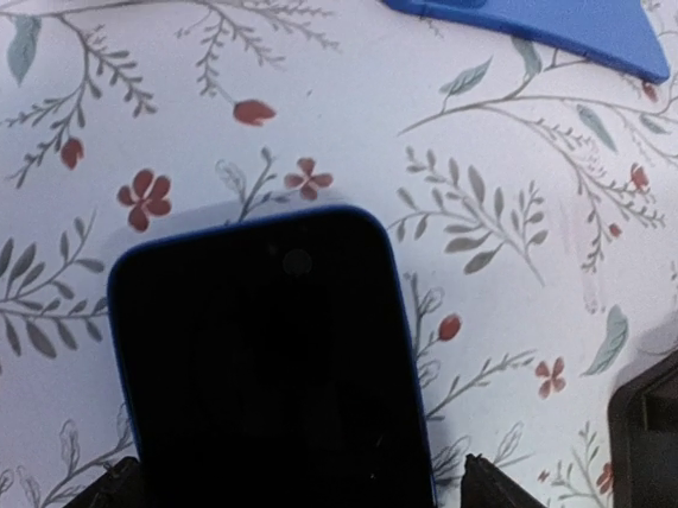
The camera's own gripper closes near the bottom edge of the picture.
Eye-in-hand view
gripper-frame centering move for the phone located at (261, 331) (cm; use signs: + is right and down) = -1.1, -3.4
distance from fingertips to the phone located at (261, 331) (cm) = 4.1
